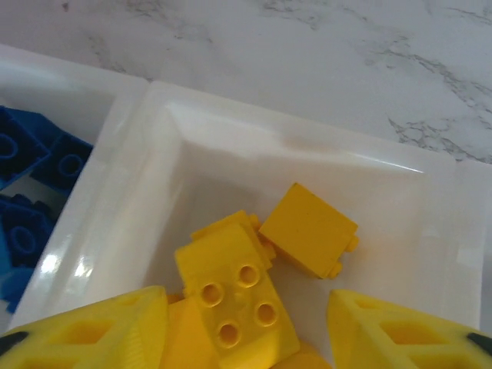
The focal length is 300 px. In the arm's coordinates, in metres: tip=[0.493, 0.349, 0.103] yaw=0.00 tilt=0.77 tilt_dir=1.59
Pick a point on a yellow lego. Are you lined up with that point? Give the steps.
Yellow lego: at (308, 231)
Where the gripper would land if it went straight down: (249, 301)
Offset right in the picture ~ 0.027 m
Offset up in the picture ~ 0.032 m
Picture right, in the arm's axes = (cos(yaw), sin(yaw)) = (cos(0.00), sin(0.00)) = (1.000, 0.000)
Picture up, in the arm's axes = (-sin(yaw), cos(yaw)) = (0.000, 1.000)
Move = offset right * picture right + offset up * picture up = 0.027 * (1.000, 0.000) + 0.032 * (0.000, 1.000) = (0.027, 0.032) m
New position = tip + move = (0.493, 0.349) + (0.027, 0.032) = (0.520, 0.381) m
Length of the move = sqrt(0.027**2 + 0.032**2) = 0.042 m
Lined up (within 0.02 m)? 0.042 >= 0.02, so no
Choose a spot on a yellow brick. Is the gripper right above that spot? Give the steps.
Yellow brick: at (244, 318)
Where the gripper would land if it went straight down: (249, 301)
Offset right in the picture ~ -0.002 m
Offset up in the picture ~ -0.006 m
Picture right, in the arm's axes = (cos(yaw), sin(yaw)) = (cos(0.00), sin(0.00)) = (1.000, 0.000)
Picture up, in the arm's axes = (-sin(yaw), cos(yaw)) = (0.000, 1.000)
Move = offset right * picture right + offset up * picture up = -0.002 * (1.000, 0.000) + (-0.006) * (0.000, 1.000) = (-0.002, -0.006) m
New position = tip + move = (0.493, 0.349) + (-0.002, -0.006) = (0.491, 0.343) m
Length of the move = sqrt((-0.002)**2 + (-0.006)**2) = 0.006 m
Lined up (within 0.02 m)? 0.006 < 0.02, so yes
